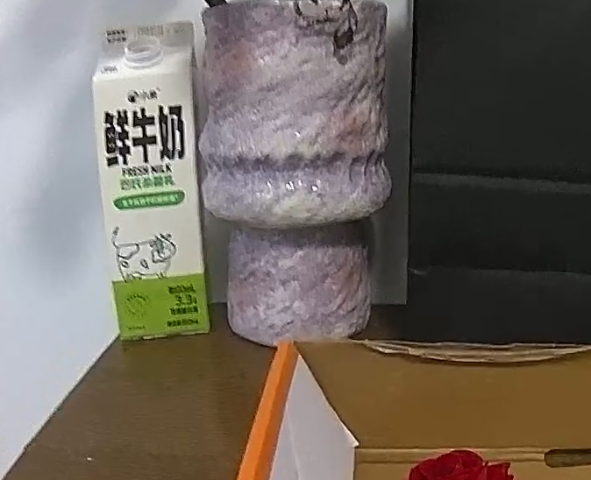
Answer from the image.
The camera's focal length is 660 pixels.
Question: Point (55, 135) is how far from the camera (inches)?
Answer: It's roughly 22.7 inches from the lens.

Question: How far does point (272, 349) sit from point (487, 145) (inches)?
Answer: 8.1 inches or so.

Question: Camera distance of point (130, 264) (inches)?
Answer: 19.0 inches from the camera.

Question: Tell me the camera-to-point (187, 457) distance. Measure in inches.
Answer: 13.7 inches, roughly.

